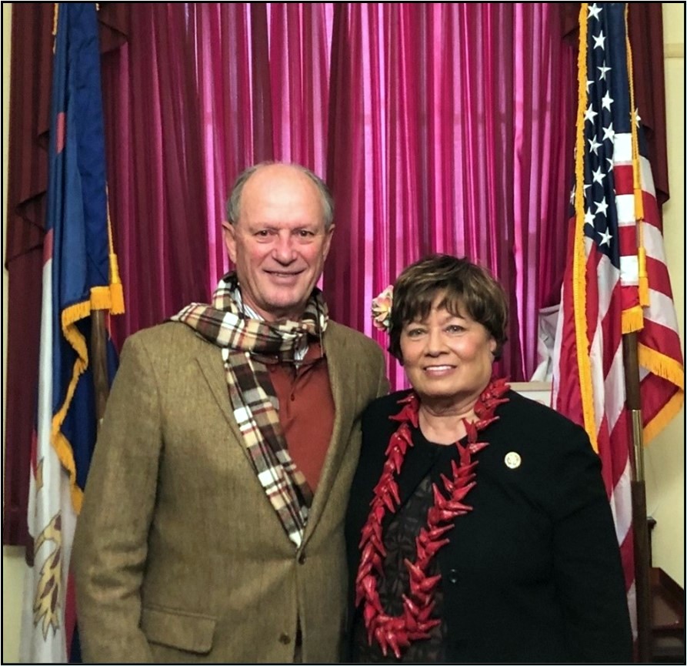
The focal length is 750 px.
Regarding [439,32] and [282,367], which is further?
[439,32]

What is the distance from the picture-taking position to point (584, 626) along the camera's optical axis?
60.6 inches

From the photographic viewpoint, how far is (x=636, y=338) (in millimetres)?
2510

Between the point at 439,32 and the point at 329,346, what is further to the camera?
the point at 439,32

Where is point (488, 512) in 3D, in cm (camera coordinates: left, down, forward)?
(-30, 36, 153)

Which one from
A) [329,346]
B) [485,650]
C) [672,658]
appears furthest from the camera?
[672,658]

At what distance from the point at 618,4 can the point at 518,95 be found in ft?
1.37

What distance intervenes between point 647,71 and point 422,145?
31.2 inches

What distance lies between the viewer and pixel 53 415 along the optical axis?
8.00 ft

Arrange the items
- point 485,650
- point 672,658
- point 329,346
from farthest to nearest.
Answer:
1. point 672,658
2. point 329,346
3. point 485,650

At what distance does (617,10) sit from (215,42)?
136cm

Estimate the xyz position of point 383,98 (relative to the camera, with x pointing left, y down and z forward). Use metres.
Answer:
(-0.14, -0.82, 2.65)

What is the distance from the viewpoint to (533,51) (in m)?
2.66

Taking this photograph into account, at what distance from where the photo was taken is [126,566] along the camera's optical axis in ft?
5.07

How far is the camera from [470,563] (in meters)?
1.50

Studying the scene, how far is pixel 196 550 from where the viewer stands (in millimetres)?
1585

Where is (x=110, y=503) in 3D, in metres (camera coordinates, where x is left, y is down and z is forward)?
(0.47, 0.35, 1.53)

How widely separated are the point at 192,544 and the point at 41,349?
116cm

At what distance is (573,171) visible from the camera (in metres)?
2.62

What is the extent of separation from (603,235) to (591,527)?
1286 millimetres

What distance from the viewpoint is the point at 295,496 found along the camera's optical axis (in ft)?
5.21

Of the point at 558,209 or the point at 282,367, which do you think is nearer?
the point at 282,367

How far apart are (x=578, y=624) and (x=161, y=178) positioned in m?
1.93
